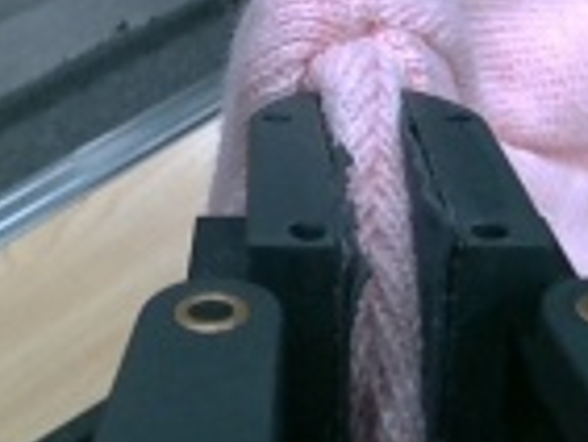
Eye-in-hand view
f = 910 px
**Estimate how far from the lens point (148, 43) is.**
Point (148, 43) sits about 1622 millimeters away.

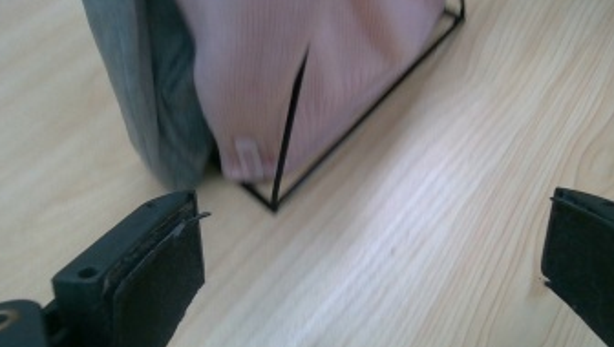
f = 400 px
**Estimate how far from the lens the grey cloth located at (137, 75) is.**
The grey cloth located at (137, 75) sits about 166 millimeters away.

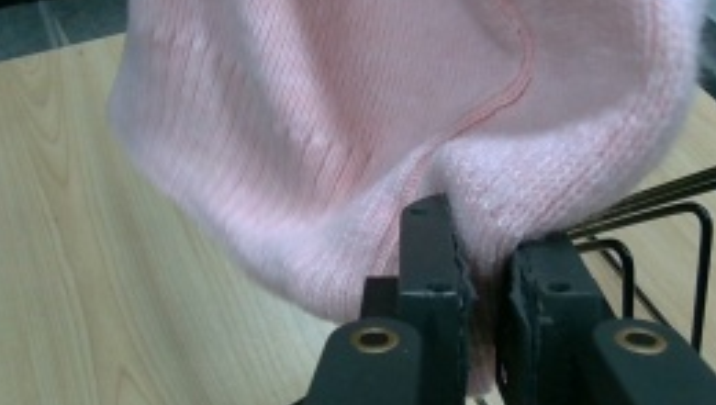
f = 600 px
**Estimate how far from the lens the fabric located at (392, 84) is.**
The fabric located at (392, 84) sits about 136 millimeters away.

